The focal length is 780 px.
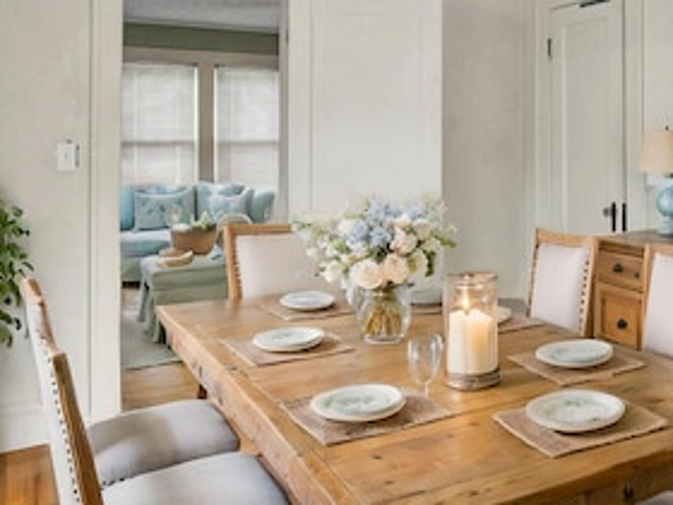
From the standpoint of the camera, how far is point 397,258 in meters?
2.12

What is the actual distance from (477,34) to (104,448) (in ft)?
10.4

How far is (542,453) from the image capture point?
4.72ft

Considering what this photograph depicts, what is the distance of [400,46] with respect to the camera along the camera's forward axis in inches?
164

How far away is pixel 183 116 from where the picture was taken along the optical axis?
852cm

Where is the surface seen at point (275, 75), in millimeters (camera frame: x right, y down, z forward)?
(-638, -1950, 8685)

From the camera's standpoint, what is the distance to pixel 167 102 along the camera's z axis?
846 centimetres

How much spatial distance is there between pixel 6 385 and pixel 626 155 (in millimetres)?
3112

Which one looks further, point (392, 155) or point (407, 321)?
point (392, 155)

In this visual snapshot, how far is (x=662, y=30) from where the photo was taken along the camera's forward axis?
11.7 feet

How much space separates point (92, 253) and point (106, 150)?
0.48 m

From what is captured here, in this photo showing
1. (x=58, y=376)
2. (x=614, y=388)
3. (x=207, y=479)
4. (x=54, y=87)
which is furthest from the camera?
(x=54, y=87)

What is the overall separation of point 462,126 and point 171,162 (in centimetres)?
459

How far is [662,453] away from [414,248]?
91 centimetres

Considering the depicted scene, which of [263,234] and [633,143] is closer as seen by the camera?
[263,234]

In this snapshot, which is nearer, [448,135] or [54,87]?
[54,87]

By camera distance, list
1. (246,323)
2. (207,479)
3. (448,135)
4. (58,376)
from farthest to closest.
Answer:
1. (448,135)
2. (246,323)
3. (207,479)
4. (58,376)

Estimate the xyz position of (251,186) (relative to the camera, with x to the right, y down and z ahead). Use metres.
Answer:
(-0.87, -0.74, 8.73)

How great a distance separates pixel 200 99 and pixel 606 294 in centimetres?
594

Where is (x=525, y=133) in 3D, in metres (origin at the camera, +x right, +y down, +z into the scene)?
(1.17, -0.74, 4.69)

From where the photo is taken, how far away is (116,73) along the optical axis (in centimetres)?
389

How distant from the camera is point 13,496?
134 inches

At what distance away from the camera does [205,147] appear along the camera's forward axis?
8558 millimetres
